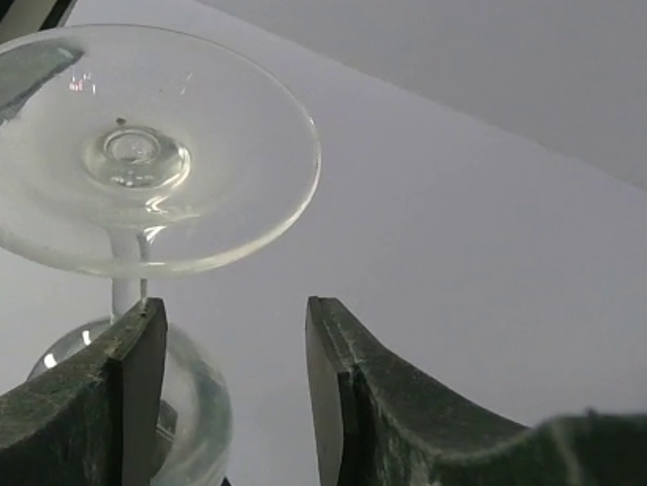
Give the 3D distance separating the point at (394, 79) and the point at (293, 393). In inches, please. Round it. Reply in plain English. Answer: Just about 17 inches.
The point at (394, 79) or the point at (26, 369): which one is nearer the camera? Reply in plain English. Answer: Looks like the point at (26, 369).
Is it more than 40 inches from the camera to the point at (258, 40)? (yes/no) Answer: no
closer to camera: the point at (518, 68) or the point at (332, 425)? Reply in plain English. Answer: The point at (332, 425), I think.
